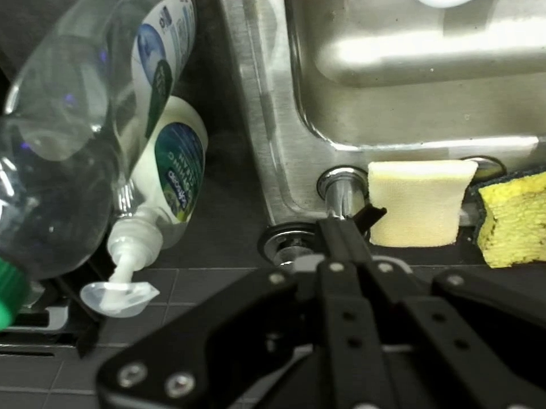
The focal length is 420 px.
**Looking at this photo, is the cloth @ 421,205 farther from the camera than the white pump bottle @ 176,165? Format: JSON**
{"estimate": true}

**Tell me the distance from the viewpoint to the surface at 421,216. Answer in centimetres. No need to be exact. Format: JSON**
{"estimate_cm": 35}

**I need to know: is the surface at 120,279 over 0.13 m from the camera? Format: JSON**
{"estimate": true}

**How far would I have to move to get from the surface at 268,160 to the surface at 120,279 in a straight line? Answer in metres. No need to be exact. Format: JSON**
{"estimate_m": 0.17}

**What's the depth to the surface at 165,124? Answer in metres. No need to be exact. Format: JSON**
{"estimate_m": 0.28}

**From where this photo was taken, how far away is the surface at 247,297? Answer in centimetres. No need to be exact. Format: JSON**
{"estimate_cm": 11}

